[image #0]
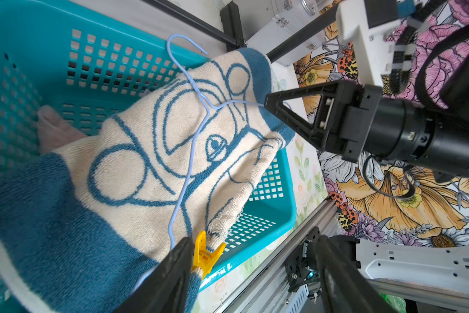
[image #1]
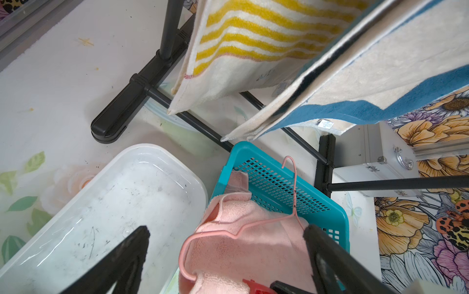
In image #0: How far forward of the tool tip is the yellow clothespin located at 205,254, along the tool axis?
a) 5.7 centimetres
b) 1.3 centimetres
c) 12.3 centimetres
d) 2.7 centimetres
a) 5.7 centimetres

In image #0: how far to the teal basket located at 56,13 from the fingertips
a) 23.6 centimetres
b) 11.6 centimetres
a) 23.6 centimetres

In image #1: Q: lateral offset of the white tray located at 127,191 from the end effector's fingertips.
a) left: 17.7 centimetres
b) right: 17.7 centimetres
a) left: 17.7 centimetres

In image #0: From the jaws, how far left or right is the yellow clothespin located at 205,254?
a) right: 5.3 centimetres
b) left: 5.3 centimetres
b) left: 5.3 centimetres

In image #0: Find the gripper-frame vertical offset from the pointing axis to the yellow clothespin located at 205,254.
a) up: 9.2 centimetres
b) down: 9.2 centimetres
b) down: 9.2 centimetres

